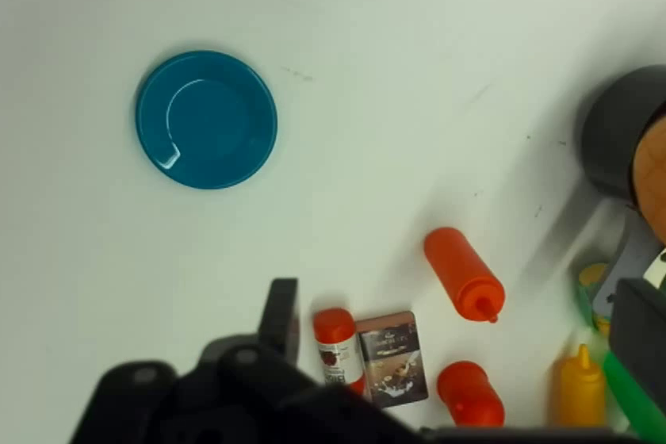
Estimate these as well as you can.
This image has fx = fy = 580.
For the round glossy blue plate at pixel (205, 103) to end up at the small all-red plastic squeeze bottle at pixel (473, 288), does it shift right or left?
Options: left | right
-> right
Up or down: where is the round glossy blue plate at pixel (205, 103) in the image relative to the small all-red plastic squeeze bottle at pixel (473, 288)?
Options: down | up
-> up
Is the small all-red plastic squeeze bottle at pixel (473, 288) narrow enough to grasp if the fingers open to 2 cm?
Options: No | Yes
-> No
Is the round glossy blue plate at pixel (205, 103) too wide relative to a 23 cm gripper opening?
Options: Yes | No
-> No
